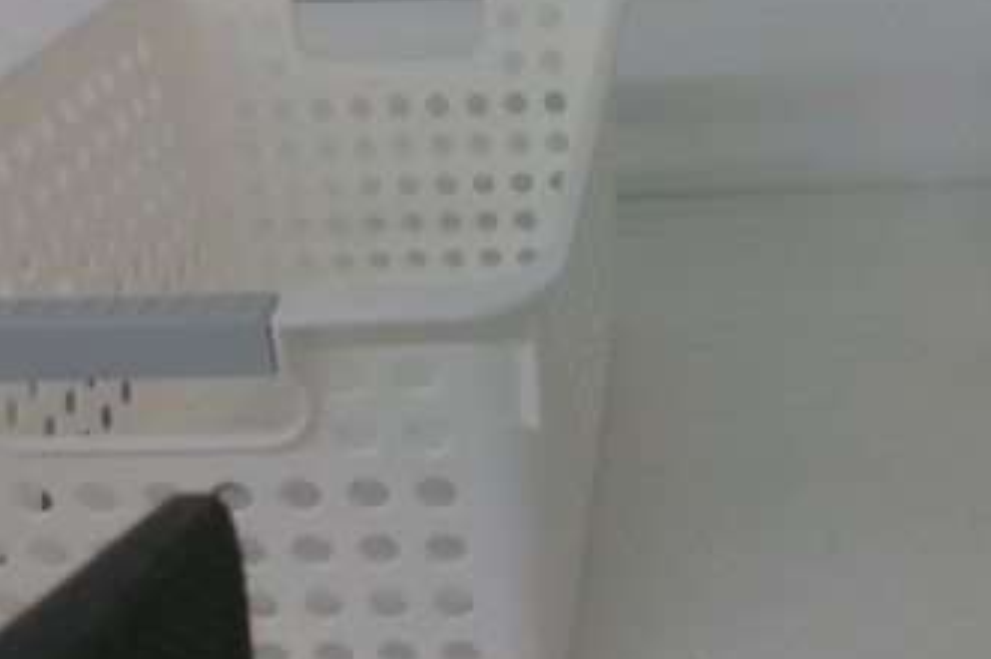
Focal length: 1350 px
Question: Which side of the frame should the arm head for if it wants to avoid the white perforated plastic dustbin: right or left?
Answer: right

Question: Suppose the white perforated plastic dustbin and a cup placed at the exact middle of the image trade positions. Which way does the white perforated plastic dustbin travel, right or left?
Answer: right

